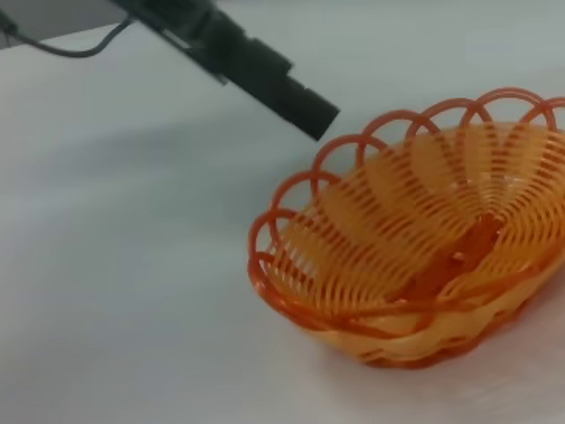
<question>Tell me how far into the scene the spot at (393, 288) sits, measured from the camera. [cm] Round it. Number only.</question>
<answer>36</answer>
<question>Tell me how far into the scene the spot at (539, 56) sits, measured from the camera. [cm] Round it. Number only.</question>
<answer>57</answer>
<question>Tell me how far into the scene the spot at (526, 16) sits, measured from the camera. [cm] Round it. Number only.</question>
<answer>64</answer>
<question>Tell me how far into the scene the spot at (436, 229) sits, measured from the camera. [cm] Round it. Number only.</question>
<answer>38</answer>
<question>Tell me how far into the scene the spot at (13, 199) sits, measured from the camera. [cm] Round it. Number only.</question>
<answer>52</answer>
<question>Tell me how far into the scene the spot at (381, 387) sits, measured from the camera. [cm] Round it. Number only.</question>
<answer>33</answer>
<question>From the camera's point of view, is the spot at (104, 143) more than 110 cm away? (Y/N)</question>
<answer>N</answer>
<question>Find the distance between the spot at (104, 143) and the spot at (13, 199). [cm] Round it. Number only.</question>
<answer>7</answer>
